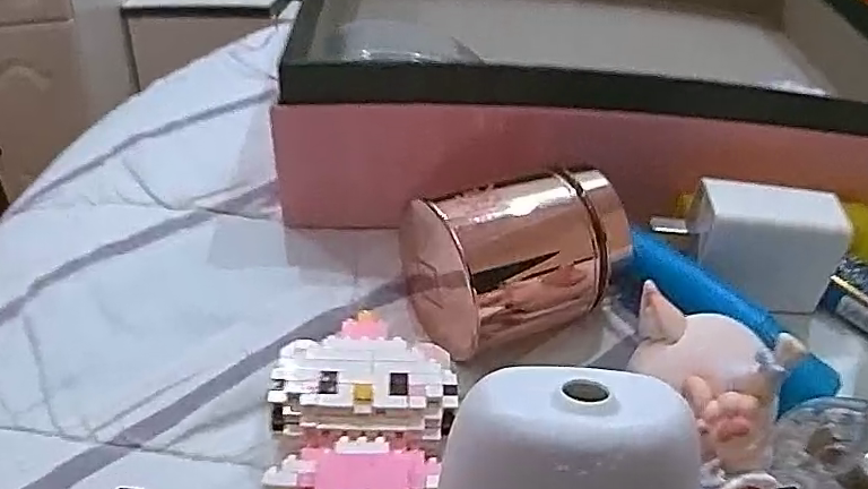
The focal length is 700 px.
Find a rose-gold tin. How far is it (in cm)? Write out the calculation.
Location: (502, 266)
Edges: (502, 185), (535, 335)
Size in the image = √((535 - 502)² + (335 - 185)²) = 154 px
Real size ≈ 4.0 cm
Distance = focal length × real size / size in the image = 700 × 4.0 / 154 = 18.2 cm
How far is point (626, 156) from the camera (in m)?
0.213
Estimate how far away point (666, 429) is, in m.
0.118
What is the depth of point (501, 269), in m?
0.174
